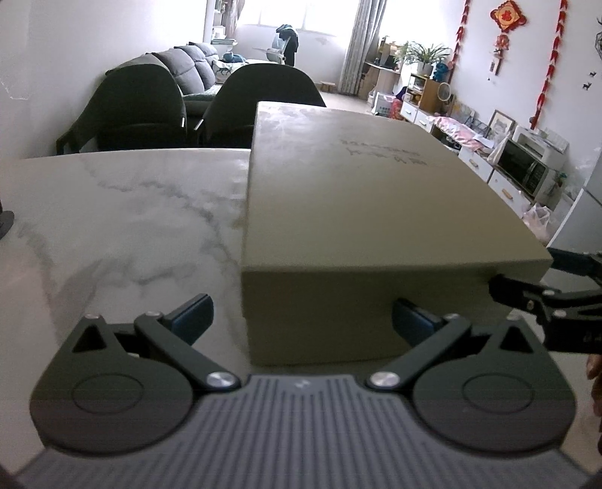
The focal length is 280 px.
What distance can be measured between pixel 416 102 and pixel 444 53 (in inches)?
29.14

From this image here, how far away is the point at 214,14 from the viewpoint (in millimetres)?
2680

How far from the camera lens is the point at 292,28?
3248 millimetres

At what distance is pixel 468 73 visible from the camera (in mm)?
2164

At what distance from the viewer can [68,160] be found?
35.2 centimetres

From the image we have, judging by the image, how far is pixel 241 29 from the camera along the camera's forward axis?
350.7 cm

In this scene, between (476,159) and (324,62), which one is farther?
(324,62)

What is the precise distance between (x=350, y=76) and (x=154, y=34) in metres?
3.65

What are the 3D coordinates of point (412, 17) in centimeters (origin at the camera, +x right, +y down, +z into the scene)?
(160.3, -320.7, 295.6)

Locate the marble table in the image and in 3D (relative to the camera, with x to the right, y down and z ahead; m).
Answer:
[112,225], at (-0.215, -0.011, 0.264)

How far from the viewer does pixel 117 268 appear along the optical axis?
22.5cm

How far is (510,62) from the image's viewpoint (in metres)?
1.59

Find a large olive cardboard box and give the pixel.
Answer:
[358, 196]

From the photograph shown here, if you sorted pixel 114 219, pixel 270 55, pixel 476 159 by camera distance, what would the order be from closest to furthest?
pixel 114 219 → pixel 476 159 → pixel 270 55

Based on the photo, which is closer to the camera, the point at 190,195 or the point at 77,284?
the point at 77,284

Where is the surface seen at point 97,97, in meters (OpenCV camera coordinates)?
(-0.712, -0.477, 0.684)

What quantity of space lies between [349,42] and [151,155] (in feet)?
15.60

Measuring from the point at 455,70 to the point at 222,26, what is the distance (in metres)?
3.35

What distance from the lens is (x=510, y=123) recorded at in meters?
1.75
